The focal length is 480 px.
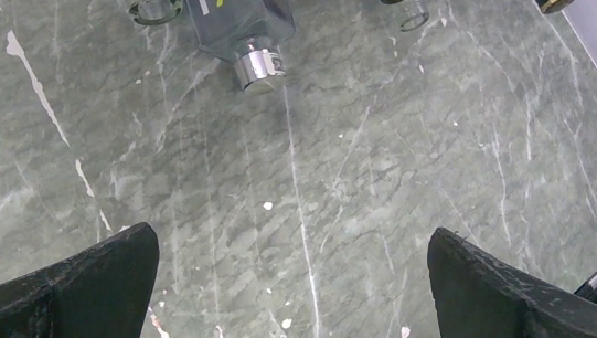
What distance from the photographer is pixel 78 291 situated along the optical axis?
0.10 m

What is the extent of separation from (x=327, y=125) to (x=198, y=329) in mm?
207

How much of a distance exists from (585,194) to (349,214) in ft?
0.98

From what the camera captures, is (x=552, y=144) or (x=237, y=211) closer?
(x=237, y=211)

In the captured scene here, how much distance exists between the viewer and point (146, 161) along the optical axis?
373 millimetres

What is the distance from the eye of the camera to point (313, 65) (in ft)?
1.48

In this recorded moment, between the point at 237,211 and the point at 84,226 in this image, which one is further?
the point at 237,211

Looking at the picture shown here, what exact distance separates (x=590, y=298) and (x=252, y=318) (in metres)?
0.36

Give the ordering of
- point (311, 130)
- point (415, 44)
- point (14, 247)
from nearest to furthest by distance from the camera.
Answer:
point (14, 247)
point (311, 130)
point (415, 44)

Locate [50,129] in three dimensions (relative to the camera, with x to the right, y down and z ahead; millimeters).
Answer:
(-184, -29, 356)

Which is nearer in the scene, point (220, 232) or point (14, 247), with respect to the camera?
point (14, 247)

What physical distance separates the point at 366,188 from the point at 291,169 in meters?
0.07

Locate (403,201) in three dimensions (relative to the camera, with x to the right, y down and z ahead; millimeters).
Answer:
(98, 30, 441)

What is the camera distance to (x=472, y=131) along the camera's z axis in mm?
495

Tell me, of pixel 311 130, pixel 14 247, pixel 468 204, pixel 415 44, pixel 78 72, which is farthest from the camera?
pixel 415 44

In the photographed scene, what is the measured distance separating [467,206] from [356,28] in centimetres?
20.9

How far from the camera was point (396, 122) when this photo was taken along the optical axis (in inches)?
18.31

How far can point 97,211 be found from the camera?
35.1cm

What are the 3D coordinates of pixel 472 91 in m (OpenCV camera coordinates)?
(0.189, -0.084, 0.511)

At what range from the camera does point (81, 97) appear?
0.37 metres

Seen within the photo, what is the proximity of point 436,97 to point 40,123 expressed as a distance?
0.36 meters

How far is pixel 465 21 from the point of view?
0.54 m

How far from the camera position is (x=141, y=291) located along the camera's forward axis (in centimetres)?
13.5
